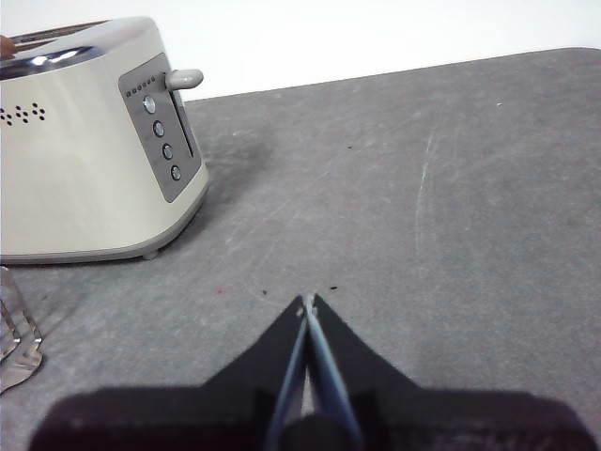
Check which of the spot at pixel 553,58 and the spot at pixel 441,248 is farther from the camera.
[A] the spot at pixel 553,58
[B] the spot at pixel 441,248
A

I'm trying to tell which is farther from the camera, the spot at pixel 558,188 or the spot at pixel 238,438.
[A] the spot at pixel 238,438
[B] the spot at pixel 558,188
B

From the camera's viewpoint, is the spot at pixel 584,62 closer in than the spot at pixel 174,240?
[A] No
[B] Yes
A

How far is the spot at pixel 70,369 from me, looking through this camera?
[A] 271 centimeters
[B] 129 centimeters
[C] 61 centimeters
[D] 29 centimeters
D

